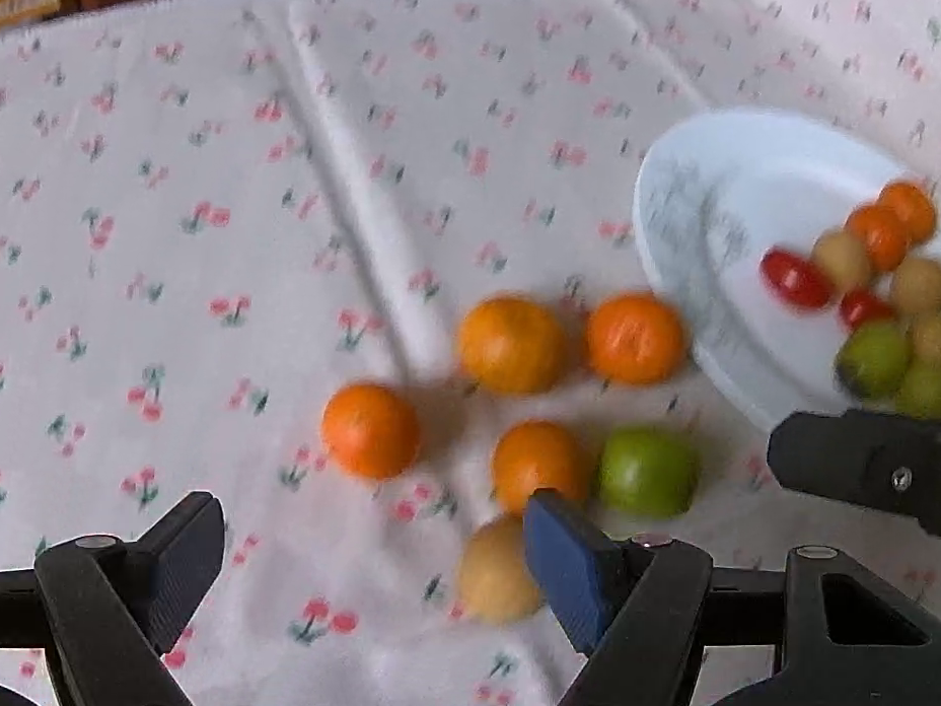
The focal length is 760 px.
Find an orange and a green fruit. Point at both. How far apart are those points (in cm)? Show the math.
Orange: pixel (367, 426), depth ≈ 20.9 cm
Green fruit: pixel (649, 467), depth ≈ 20.6 cm
Offset across the image ≈ 8.2 cm
Depth offset = 20.9 - 20.6 = 0.3 cm
Distance = √(offset across the image² + depth offset²) = √(8.2² + 0.3²) = 8.2 cm
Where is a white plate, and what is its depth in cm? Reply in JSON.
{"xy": [733, 183], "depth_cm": 31.0}
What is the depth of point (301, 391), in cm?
24.1
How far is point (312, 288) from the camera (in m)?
0.265
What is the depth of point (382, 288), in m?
0.267
